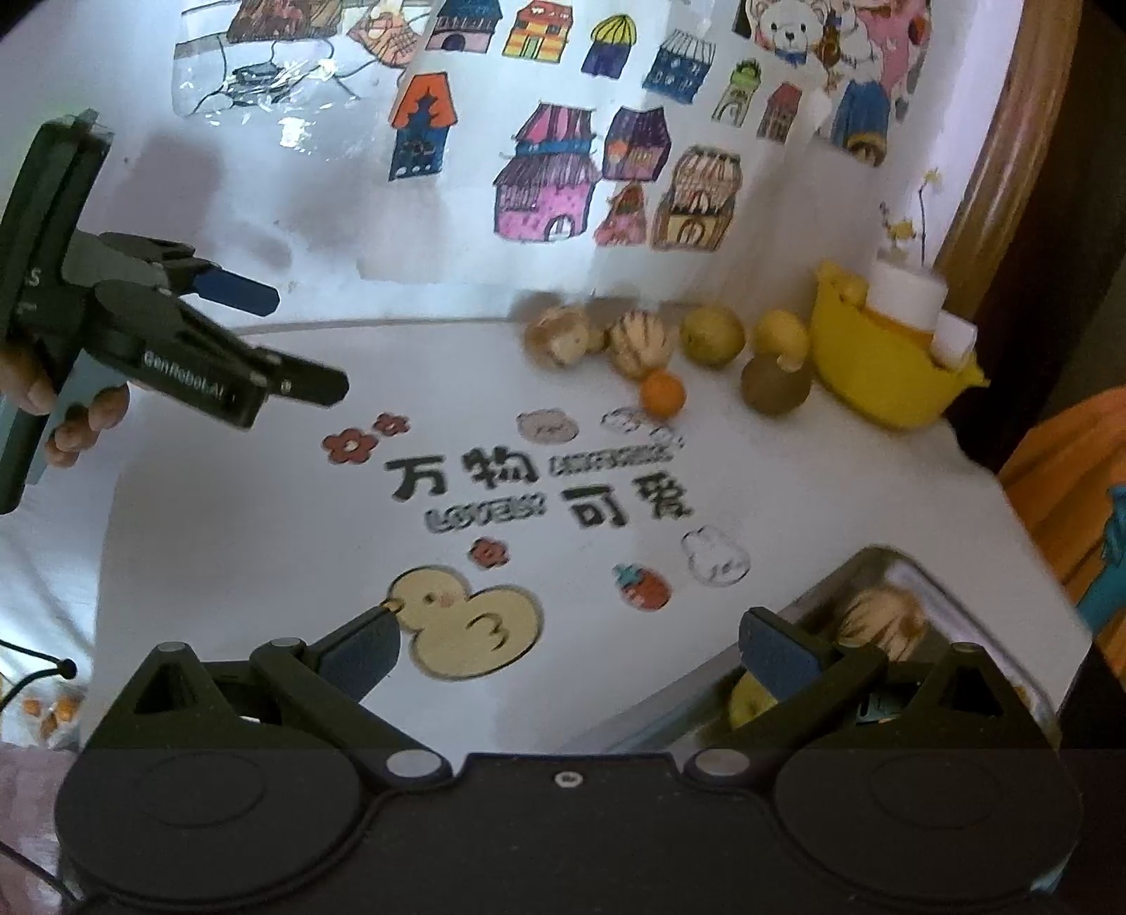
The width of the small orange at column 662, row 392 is 3 cm.
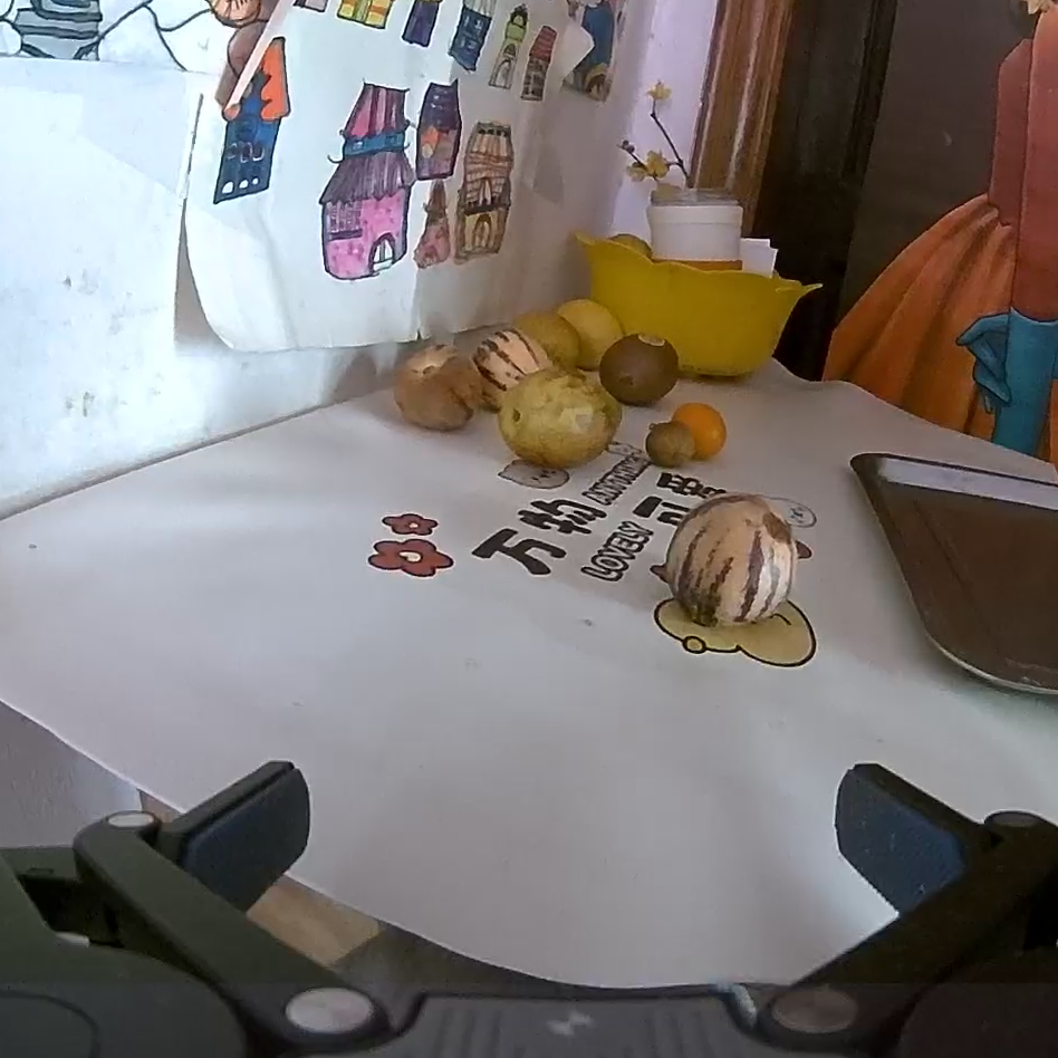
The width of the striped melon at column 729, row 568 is 5 cm.
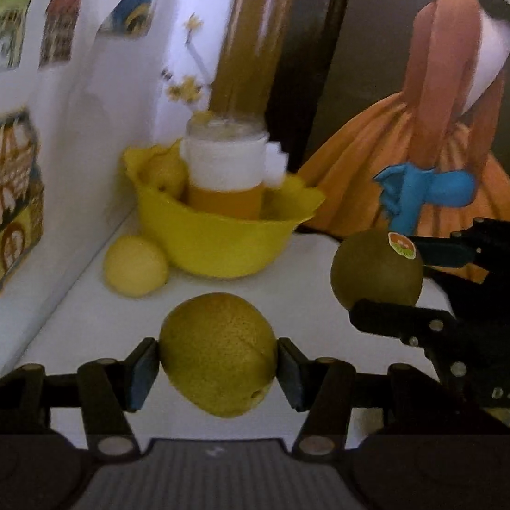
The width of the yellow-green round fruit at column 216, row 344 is 6 cm.
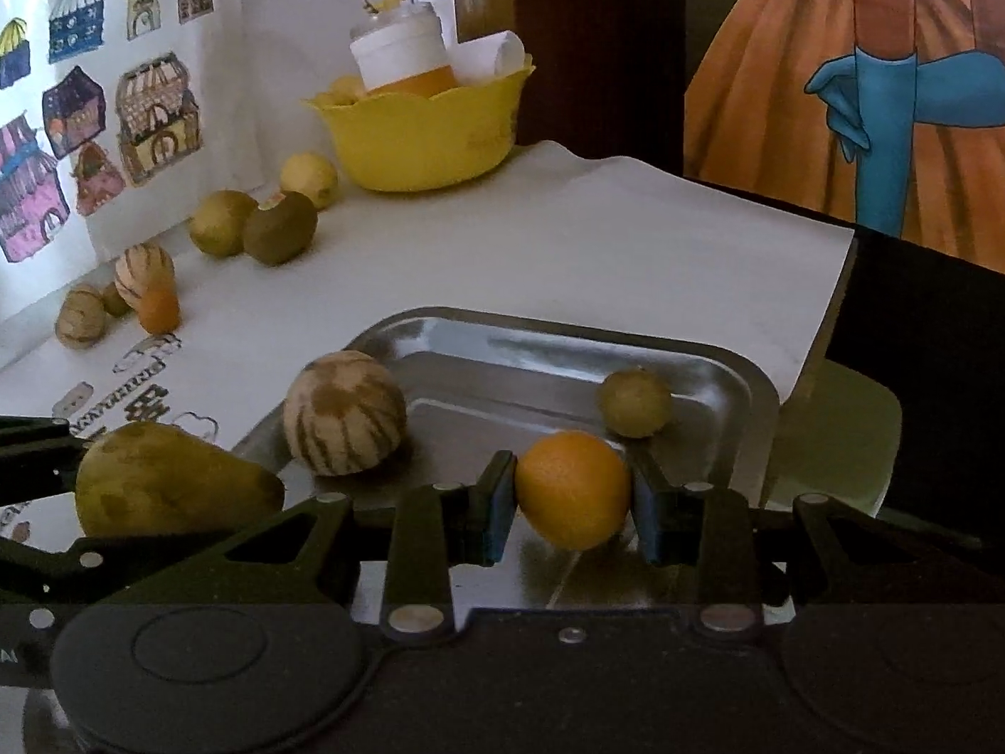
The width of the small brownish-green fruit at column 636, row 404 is 3 cm.
